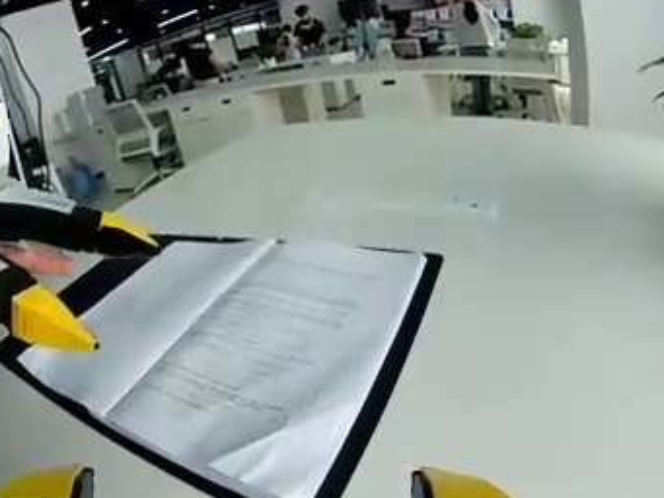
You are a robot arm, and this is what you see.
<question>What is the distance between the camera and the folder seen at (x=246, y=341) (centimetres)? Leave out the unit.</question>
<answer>33.9</answer>
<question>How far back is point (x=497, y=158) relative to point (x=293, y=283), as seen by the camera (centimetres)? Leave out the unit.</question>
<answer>29.3</answer>
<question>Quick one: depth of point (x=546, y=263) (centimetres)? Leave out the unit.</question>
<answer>40.2</answer>
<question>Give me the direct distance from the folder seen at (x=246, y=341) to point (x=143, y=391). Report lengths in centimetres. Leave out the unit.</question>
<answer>9.9</answer>
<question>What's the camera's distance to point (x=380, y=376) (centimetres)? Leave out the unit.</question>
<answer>29.6</answer>
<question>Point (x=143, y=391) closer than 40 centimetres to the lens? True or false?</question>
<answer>True.</answer>
